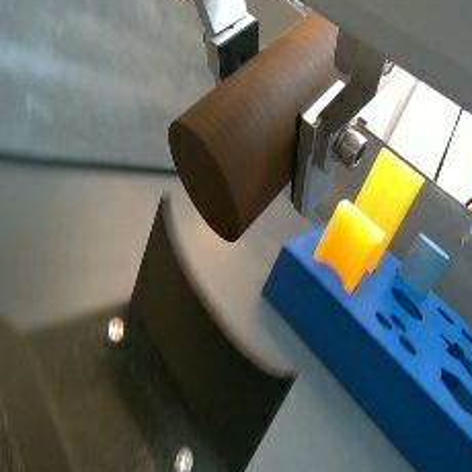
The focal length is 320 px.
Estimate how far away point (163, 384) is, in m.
0.200
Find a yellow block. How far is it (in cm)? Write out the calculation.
Pixel: (349, 243)
Edges: (325, 233), (369, 257)
Apparent size = √((369 − 325)² + (257 − 233)²) = 50 px
True size ≈ 4.7 cm
Distance = focal length × true size / apparent size = 320 × 4.7 / 50 = 30.1 cm
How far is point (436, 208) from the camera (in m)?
0.511
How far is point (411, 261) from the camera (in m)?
0.420
